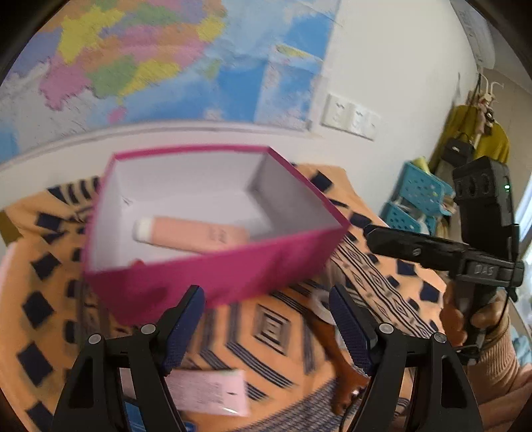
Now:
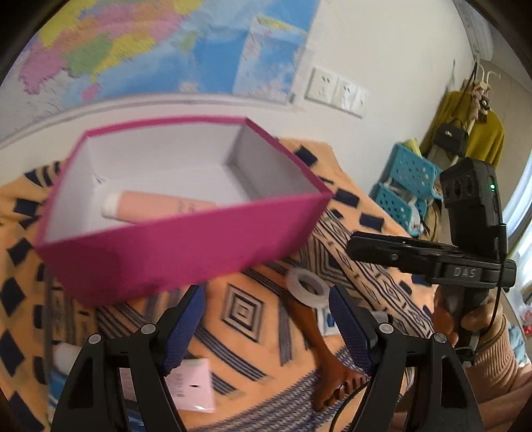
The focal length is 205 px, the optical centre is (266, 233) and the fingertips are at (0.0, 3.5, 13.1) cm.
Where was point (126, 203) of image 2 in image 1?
[159, 229]
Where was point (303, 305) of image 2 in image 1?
[324, 322]
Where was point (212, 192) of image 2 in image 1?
[238, 216]
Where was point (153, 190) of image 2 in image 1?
[181, 215]
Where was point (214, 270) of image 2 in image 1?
[245, 292]
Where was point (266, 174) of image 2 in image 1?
[288, 202]
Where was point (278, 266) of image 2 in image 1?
[302, 288]
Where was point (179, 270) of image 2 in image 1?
[214, 294]
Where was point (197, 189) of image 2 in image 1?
[223, 214]
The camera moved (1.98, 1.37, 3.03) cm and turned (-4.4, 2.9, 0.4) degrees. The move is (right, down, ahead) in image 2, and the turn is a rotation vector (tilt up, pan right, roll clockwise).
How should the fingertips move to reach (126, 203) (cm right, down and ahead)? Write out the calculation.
Same point in image 1: (159, 229)
Lens distortion: too large to triangulate
Depth by eye ≈ 21.8 cm
Right of the camera ≈ -18.2 cm
Down from the camera ≈ -4.0 cm
From the fingertips = (right, down, depth) − fingertips = (-18.2, -4.0, 21.8) − (0.0, 3.5, 13.1) = (-18.2, -7.5, 8.7) cm
If I closed now, would that point be between the fingertips? no
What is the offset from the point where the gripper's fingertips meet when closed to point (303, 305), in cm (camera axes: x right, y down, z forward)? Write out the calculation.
Same point in image 1: (324, 322)
Lens distortion: too large to triangulate
Depth by eye ≈ 21.5 cm
Right of the camera ≈ 4.0 cm
Down from the camera ≈ 7.9 cm
From the fingertips = (right, down, depth) − fingertips = (4.0, 7.9, 21.5) − (0.0, 3.5, 13.1) = (4.0, 4.4, 8.4) cm
If I closed now, would that point be between the fingertips? no
